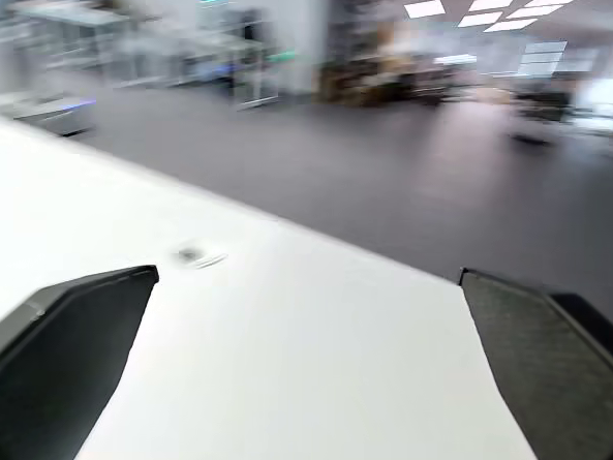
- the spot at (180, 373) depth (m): 0.25
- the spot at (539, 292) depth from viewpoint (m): 0.06
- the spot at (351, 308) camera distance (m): 0.35
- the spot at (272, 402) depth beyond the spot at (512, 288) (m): 0.17
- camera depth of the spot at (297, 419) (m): 0.24
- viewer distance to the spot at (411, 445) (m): 0.23
